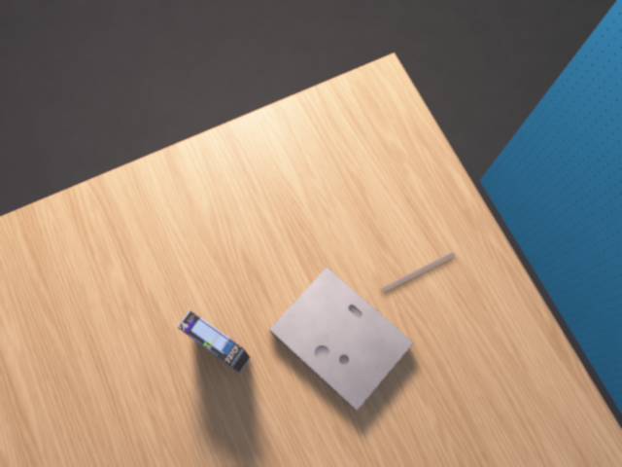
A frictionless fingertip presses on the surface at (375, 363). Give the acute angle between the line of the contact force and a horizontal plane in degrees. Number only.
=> 90
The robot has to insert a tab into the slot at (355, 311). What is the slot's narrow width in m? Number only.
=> 0.006
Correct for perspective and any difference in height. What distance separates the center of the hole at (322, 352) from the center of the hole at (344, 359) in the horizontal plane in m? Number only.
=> 0.018
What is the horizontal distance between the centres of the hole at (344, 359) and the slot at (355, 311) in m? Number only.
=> 0.040
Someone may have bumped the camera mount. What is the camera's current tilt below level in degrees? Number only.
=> 73
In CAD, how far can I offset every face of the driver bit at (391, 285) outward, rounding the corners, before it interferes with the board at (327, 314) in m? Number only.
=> 0.018
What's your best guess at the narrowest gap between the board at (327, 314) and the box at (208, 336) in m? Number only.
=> 0.025
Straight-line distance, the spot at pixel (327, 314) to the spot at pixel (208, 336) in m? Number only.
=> 0.103
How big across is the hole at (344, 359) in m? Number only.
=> 0.008
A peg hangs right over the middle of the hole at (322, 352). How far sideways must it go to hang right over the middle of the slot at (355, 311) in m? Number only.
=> 0.043
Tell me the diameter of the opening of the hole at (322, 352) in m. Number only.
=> 0.012
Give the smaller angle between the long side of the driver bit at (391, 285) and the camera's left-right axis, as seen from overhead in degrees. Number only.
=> 27
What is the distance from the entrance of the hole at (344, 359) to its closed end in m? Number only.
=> 0.005
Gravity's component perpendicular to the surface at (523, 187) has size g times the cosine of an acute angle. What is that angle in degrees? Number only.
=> 90
